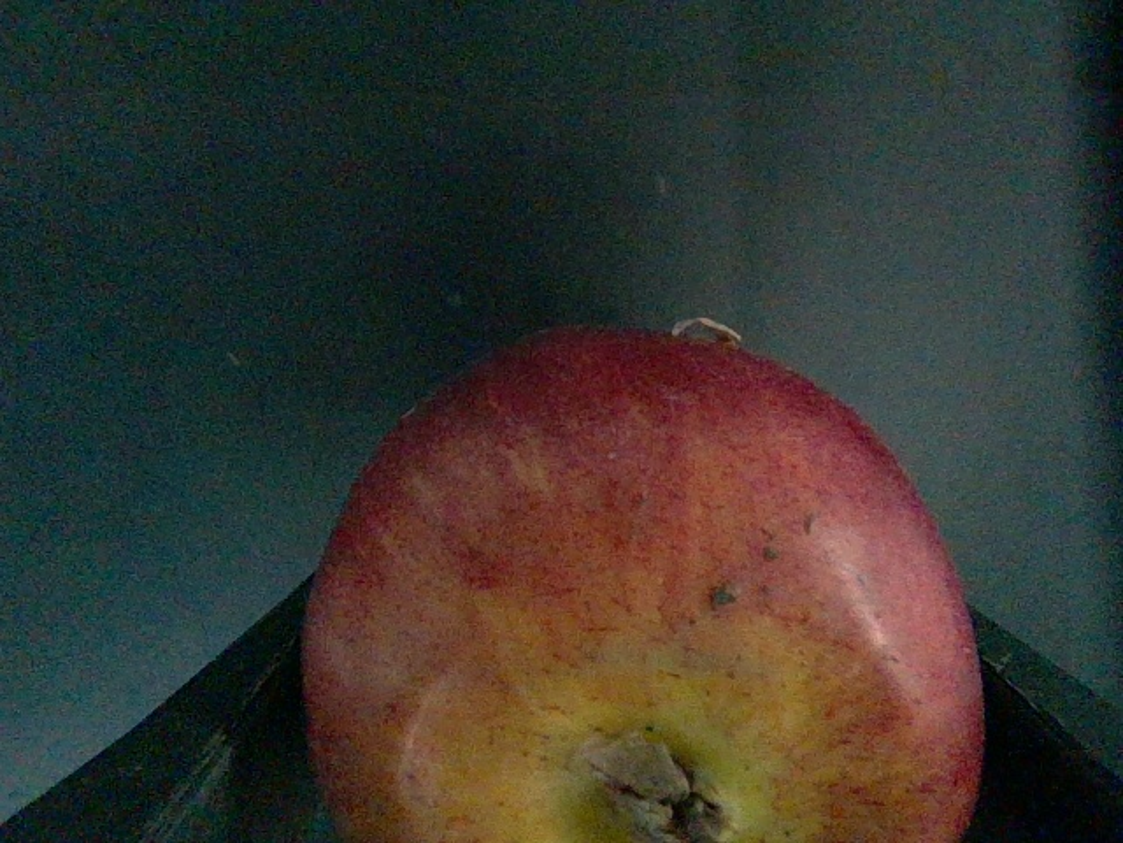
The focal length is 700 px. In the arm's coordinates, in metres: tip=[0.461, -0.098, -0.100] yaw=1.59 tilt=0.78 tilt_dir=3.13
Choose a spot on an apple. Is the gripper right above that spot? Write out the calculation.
Apple: pixel (641, 598)
Where the gripper would land: (616, 586)
Gap right in the picture ≈ -0.003 m
Gap up in the picture ≈ -0.003 m
Picture right, in the arm's axes = (cos(yaw), sin(yaw)) = (cos(1.59), sin(1.59)) = (-0.019, 1.000)
Picture up, in the arm's axes = (-sin(yaw), cos(yaw)) = (-1.000, -0.019)
Move = gap right * picture right + gap up * picture up = -0.003 * (-0.019, 1.000) + (-0.003) * (-1.000, -0.019) = (0.003, -0.003) m
New position = tip + move = (0.461, -0.098) + (0.003, -0.003) = (0.464, -0.101) m
Distance to move = sqrt(0.003^2 + (-0.003)^2) = 0.004 m
Lined up (within 0.02 m)? 0.004 < 0.02, so yes
